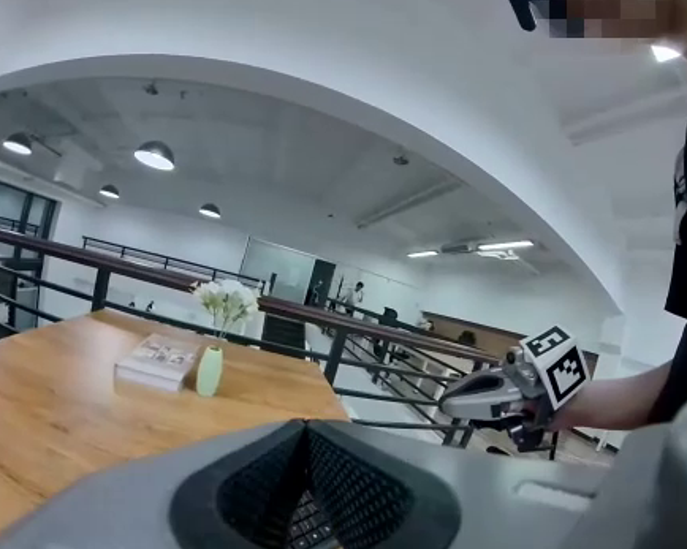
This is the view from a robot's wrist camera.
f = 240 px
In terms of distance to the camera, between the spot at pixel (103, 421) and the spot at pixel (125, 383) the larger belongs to the spot at pixel (125, 383).
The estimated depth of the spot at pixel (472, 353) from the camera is 1.55 m.
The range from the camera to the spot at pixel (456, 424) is 1.64 m.
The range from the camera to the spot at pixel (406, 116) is 1.32 m.
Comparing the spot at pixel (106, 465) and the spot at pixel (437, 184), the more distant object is the spot at pixel (437, 184).
